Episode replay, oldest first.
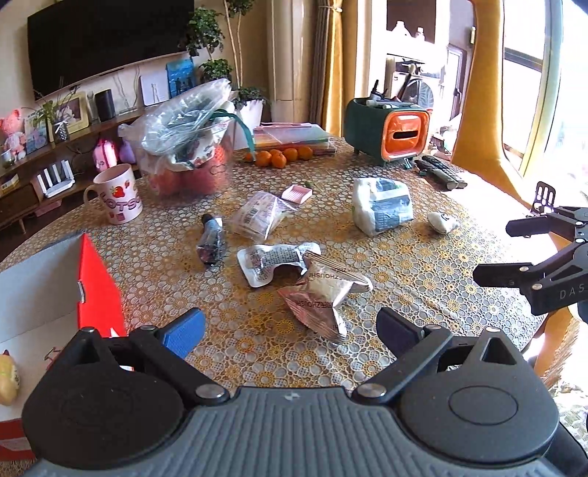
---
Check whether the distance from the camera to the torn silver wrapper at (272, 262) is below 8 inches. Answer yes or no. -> No
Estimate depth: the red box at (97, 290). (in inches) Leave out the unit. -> 9.3
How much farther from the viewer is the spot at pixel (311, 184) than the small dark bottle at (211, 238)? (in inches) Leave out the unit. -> 7.8
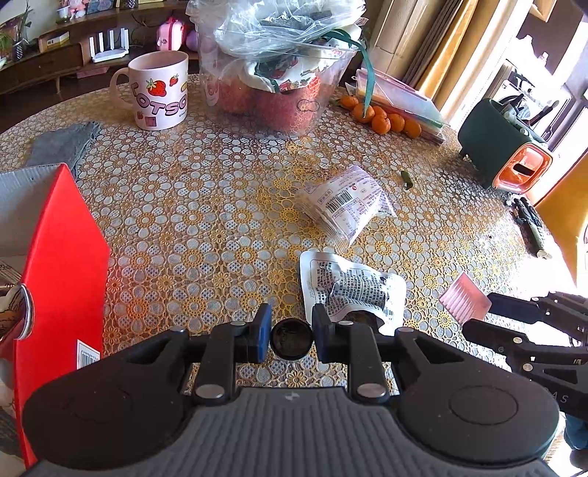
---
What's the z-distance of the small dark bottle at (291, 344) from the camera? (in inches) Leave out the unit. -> 4.9
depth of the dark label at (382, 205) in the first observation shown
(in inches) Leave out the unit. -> 16.3
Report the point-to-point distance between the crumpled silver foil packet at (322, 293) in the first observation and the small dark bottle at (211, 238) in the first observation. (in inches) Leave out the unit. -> 6.6
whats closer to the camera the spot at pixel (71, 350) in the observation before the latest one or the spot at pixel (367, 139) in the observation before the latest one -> spot at pixel (71, 350) in the observation before the latest one
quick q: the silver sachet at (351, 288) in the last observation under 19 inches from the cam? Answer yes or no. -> Yes
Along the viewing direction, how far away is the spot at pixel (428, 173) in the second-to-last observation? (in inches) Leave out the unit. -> 23.9
